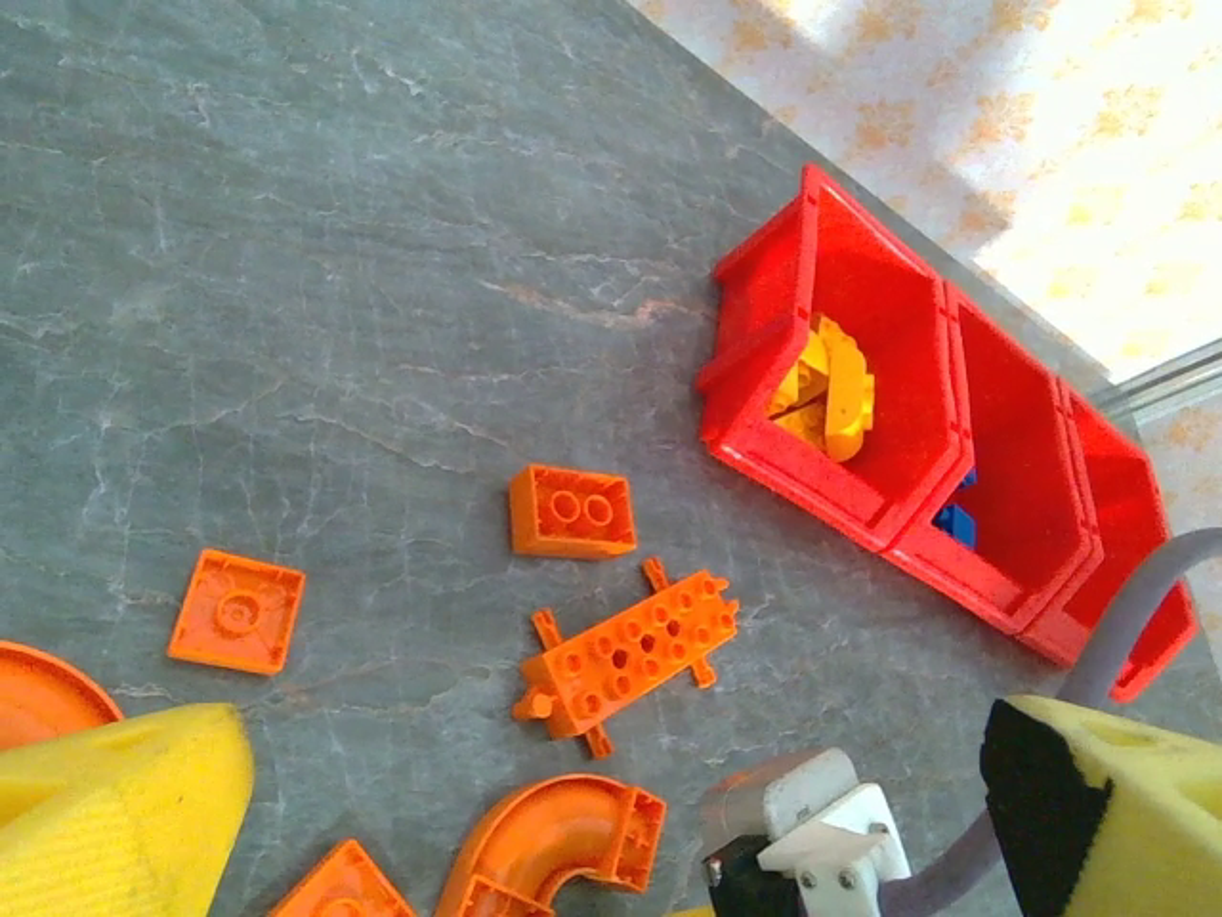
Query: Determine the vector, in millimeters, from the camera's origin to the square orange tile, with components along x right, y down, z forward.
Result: (-113, 47, 231)
